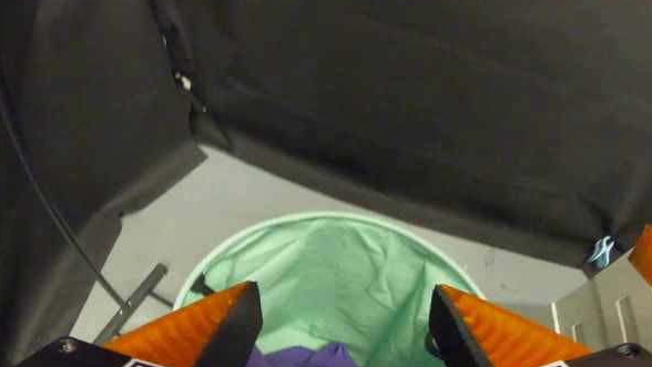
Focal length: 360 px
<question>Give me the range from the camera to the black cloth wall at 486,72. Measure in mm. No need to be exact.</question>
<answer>It's 683 mm away.</answer>
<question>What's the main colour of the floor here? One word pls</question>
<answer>Grey</answer>
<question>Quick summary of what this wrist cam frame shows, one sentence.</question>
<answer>A gripper with orange-padded fingers is over a round, pale green fabric-lined container with some purple cloth in it, with black cloth hanging around a grey floor.</answer>
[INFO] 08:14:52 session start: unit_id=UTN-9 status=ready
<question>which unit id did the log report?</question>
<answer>UTN-9</answer>
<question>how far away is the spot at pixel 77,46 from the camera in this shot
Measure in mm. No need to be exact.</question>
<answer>I'd estimate 597 mm.</answer>
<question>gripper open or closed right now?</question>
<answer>Open, fingers wide apart</answer>
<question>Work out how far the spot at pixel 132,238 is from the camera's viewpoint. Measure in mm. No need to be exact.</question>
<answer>About 843 mm from the camera.</answer>
